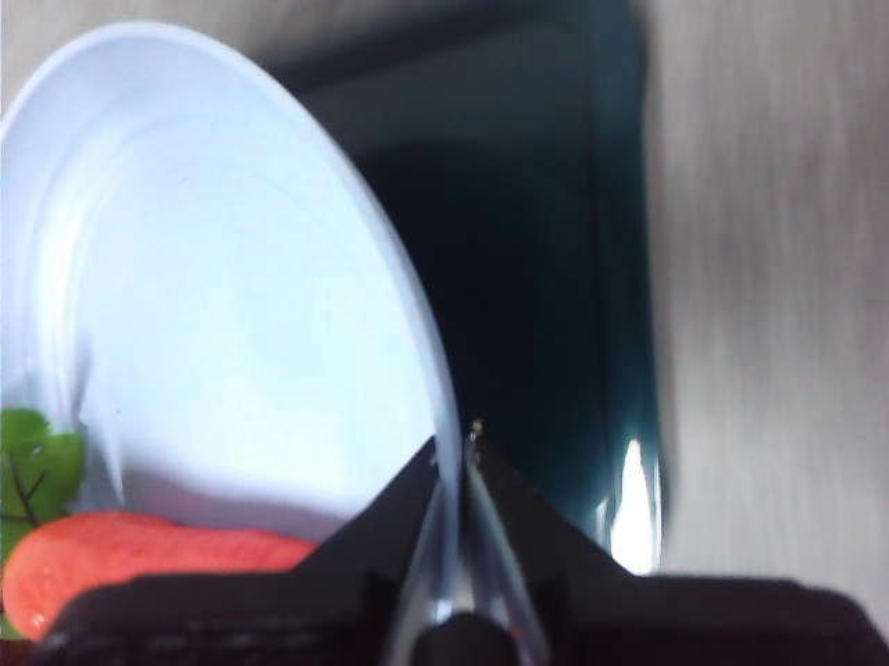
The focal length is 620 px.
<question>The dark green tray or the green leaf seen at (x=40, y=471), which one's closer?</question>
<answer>The dark green tray</answer>
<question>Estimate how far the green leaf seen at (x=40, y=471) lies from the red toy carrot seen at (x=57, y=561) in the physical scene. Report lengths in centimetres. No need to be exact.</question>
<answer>Approx. 4 cm</answer>
